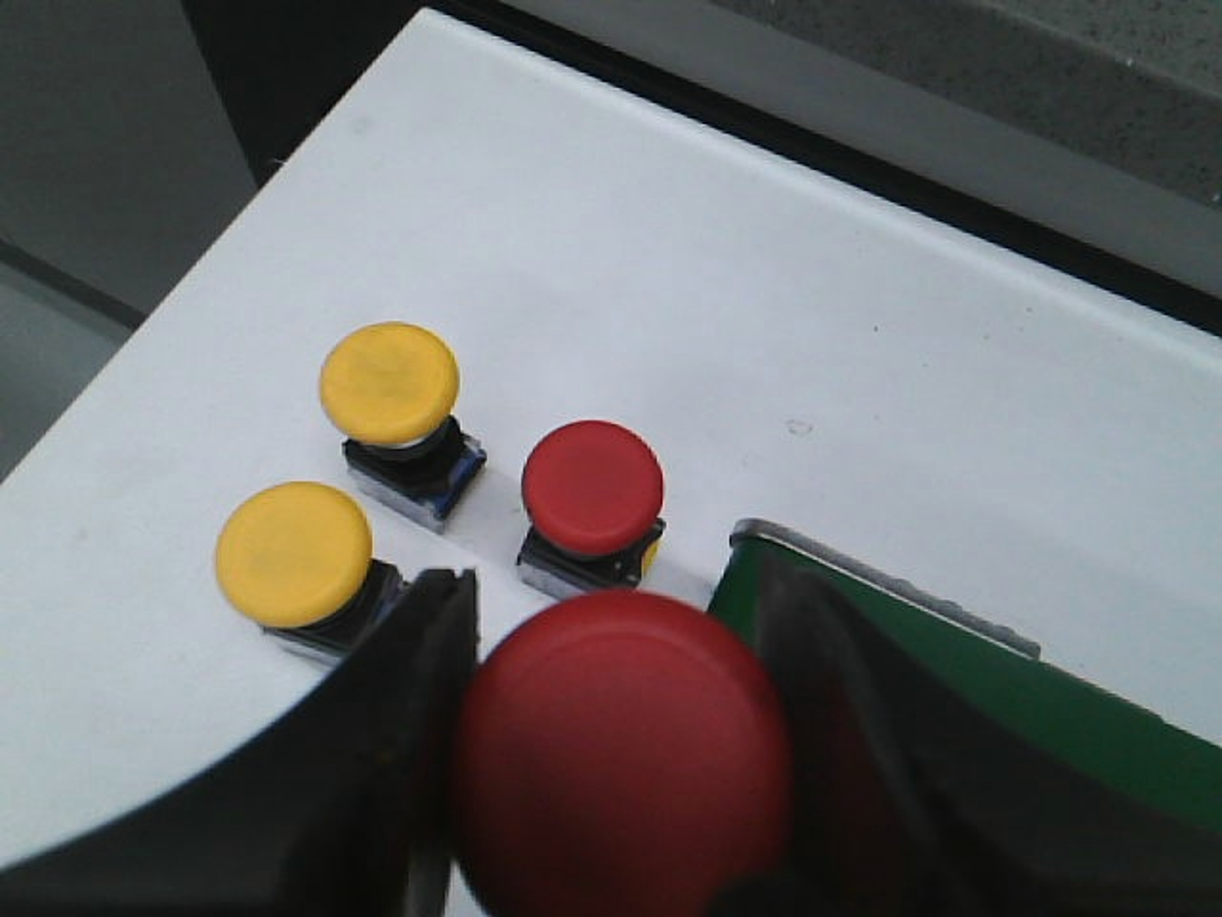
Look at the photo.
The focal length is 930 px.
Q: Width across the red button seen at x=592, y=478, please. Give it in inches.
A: roughly 1.4 in
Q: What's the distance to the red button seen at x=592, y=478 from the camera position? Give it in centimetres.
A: roughly 24.9 cm
